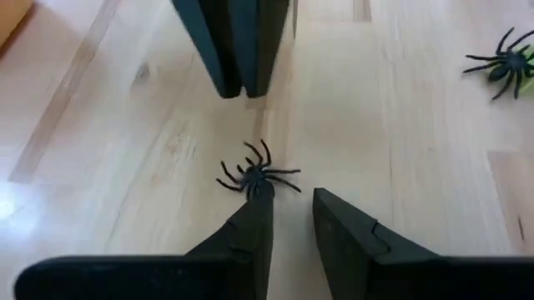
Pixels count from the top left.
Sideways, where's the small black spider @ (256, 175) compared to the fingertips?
16 millimetres left.
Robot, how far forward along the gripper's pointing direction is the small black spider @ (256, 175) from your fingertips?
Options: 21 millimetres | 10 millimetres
10 millimetres
